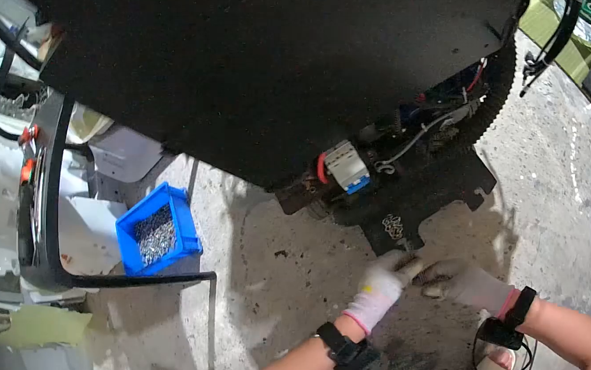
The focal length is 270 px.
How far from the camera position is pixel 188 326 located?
67.3cm

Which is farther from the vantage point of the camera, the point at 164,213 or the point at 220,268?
the point at 164,213

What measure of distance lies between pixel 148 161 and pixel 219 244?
15.00 inches

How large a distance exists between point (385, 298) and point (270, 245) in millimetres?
346

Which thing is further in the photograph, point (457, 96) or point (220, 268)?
point (220, 268)

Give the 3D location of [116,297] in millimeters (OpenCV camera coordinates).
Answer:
(-696, 423, 818)

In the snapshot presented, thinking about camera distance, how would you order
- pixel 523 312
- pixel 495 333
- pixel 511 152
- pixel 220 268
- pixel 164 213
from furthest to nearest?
pixel 164 213 → pixel 220 268 → pixel 511 152 → pixel 495 333 → pixel 523 312

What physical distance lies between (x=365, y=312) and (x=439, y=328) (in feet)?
0.93

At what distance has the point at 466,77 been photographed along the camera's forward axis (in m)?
0.34

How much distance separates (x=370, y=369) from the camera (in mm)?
481

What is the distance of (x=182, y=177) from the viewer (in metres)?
0.78

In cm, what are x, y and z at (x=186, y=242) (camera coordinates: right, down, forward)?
(-29.9, 15.4, 69.1)

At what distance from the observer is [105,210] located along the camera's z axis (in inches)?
30.48

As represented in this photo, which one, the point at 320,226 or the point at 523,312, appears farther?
the point at 320,226

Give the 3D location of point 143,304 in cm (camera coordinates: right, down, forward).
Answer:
(-52.5, 40.0, 76.2)

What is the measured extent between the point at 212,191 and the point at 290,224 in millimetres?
254

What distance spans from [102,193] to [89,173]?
0.300ft

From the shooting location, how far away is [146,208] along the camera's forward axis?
0.75m

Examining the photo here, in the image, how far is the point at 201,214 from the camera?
721 mm

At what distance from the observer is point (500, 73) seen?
1.034 ft

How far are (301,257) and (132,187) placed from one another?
63.7 cm

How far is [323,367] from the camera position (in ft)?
0.93

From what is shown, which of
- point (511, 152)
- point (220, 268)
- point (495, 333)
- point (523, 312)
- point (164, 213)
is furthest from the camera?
point (164, 213)
